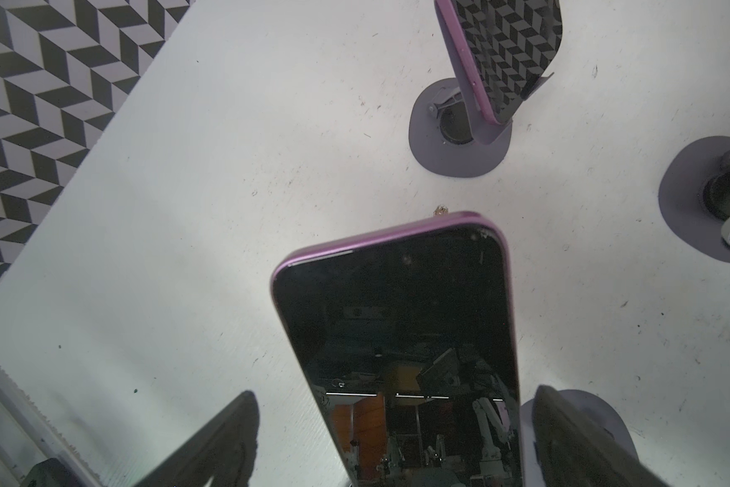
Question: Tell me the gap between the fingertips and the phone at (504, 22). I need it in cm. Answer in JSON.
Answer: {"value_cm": 18.9}

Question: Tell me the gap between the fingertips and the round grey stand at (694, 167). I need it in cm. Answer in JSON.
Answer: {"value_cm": 28.2}

